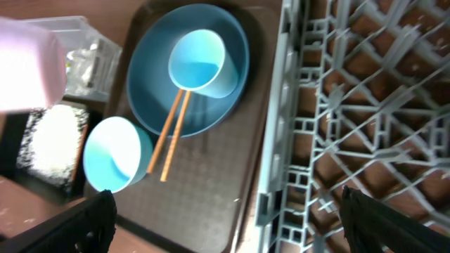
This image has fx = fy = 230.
Q: x, y, z in centimeters of the light blue cup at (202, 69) relative to the camera (x right, y down, z forward)?
A: [-3.0, -8.0, 33.1]
